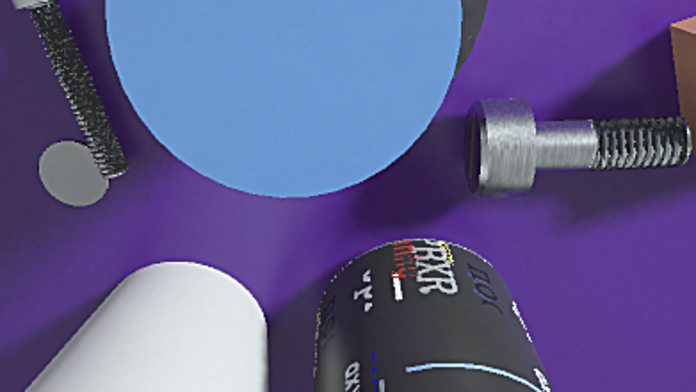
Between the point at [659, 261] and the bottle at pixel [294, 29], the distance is 217 millimeters.
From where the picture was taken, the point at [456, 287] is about 194 millimeters away.
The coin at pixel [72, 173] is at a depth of 211 millimeters.
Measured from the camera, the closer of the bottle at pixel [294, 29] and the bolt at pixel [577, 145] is the bottle.
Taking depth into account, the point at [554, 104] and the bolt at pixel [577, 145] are 23 millimeters apart.
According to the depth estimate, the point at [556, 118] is 208 millimeters from the camera.
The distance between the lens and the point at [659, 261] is 231 millimeters.
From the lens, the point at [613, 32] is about 197 millimeters away.
